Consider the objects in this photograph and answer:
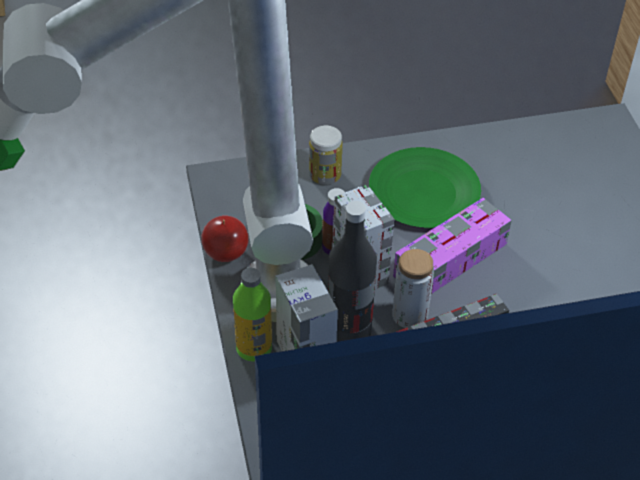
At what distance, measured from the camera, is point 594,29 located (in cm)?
403.2

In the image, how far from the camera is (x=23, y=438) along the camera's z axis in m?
2.902

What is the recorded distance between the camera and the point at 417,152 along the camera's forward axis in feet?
7.362

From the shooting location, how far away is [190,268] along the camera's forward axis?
328.1cm

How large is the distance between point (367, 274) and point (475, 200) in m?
0.419

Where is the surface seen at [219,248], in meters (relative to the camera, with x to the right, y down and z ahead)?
(-0.175, 0.015, 2.023)

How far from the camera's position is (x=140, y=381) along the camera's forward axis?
3022 mm

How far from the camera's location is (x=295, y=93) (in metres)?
3.784

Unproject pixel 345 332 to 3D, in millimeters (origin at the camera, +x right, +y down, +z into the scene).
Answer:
(42, 153, 1922)

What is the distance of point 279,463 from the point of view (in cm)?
139.3

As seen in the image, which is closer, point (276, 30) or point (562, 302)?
point (276, 30)

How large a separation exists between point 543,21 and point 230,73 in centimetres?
111.6

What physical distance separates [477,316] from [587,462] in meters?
0.433

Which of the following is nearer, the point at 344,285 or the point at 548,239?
the point at 344,285

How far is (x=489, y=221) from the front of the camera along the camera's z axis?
2061 millimetres

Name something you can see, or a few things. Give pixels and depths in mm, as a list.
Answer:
- bottle [353,276]: 1814 mm
- jar [325,155]: 2142 mm

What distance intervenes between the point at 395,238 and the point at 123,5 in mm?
810

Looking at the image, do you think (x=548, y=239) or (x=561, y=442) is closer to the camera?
(x=561, y=442)
